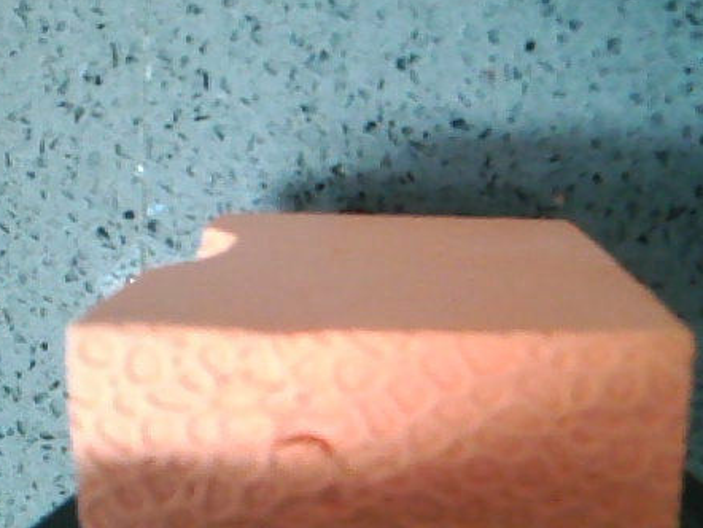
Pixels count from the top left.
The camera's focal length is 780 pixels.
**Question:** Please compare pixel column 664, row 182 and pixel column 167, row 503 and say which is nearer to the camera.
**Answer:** Pixel column 167, row 503 is nearer.

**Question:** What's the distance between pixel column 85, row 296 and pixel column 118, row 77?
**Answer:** They're about 0.043 m apart.

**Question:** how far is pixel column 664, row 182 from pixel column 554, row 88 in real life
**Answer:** Approximately 0.024 m.

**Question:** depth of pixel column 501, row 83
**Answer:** Close to 0.132 m.

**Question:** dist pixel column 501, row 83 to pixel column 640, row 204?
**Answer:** I get 0.031 m.

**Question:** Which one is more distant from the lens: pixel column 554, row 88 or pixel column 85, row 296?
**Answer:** I'd go with pixel column 85, row 296.

